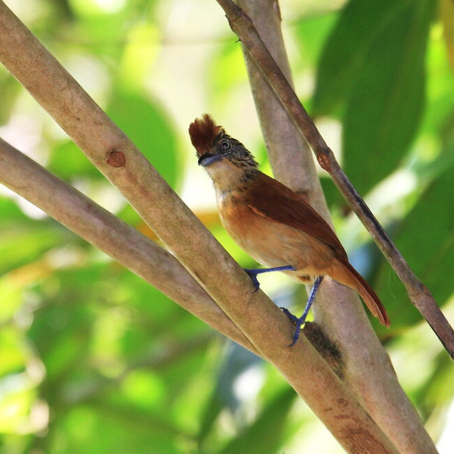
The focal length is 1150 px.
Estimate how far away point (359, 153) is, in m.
0.670
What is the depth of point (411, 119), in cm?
68.6
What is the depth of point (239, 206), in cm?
63.9
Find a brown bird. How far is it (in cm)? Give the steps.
Pixel: (274, 220)
Edges: (190, 125), (384, 324)
Span in the image = sqrt((384 - 190)**2 + (324 - 125)**2) = 278 px
Actual span ~ 15.0 cm
Distance from the camera = focal length * actual span / span in the image = 1150 * 15.0 / 278 = 62.1 cm
